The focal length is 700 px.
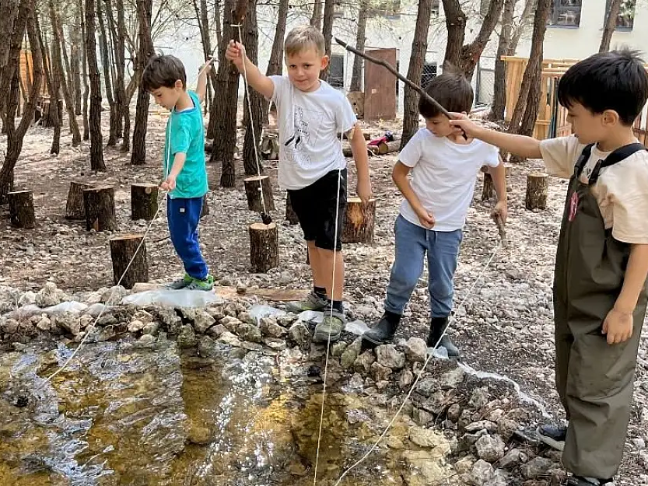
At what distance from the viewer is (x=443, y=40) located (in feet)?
68.8

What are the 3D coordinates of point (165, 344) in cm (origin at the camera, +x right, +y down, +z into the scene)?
(-84, 54, 376)

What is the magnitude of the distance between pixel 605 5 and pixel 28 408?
1962 cm

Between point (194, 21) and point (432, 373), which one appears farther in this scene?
point (194, 21)

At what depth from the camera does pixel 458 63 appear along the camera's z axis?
632 centimetres

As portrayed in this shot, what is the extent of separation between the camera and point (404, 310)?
4.00 metres

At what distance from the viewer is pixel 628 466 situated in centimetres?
248

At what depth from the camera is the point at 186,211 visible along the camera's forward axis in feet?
12.9

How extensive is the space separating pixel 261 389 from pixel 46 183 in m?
5.77

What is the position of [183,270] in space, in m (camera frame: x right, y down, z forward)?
(-0.99, 0.20, 4.97)

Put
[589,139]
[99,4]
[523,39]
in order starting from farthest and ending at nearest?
[523,39]
[99,4]
[589,139]

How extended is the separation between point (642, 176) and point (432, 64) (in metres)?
18.7

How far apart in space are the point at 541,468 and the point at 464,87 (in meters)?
1.51

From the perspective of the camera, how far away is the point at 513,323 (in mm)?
3863

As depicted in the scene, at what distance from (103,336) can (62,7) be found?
9.58 metres

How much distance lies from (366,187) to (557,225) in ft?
11.3

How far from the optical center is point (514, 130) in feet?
27.9

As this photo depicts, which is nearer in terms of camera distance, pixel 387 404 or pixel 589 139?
pixel 589 139

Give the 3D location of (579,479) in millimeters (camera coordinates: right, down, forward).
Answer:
(832, 769, 2248)

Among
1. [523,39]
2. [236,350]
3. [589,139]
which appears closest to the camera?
[589,139]

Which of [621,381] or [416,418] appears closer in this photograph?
[621,381]

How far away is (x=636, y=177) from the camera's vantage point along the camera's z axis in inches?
77.6

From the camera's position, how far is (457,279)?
15.3 ft
